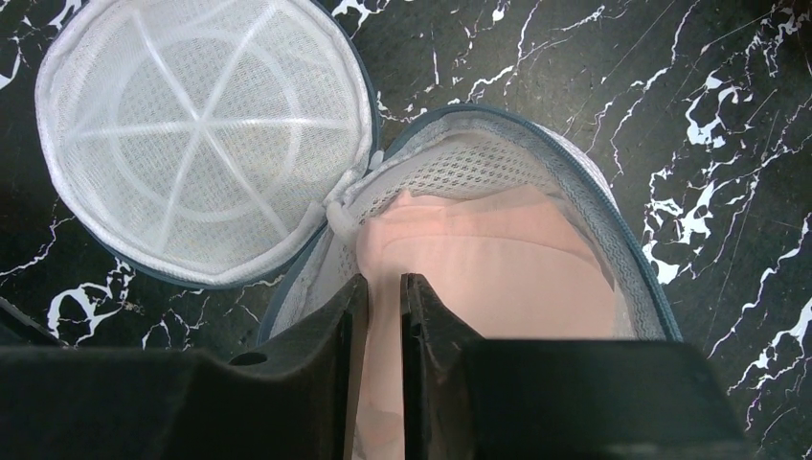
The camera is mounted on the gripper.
[request] Robot, how far forward along the gripper's pointing direction is the lid at [207, 124] from your fingertips? [inches] No need to be exact.
[reply] 3 inches.
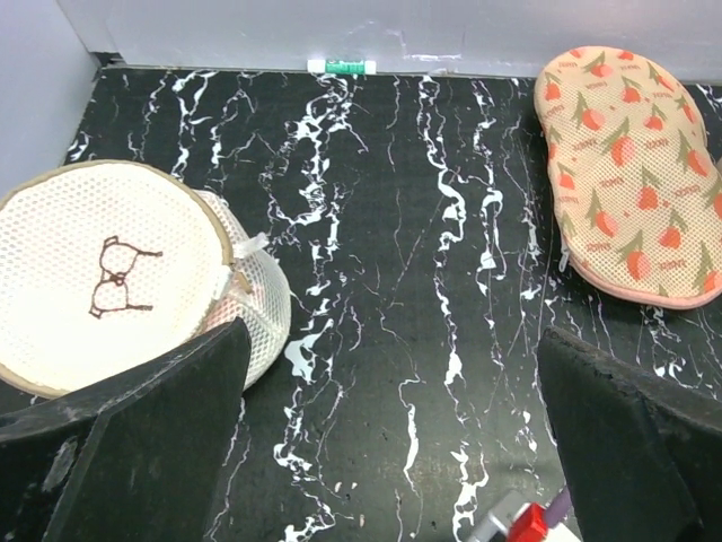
[request] Robot, how far forward along the gripper's pointing direction is the laundry bag at [98, 276] from your fingertips? [inches] No need to be exact.
[reply] 5 inches.
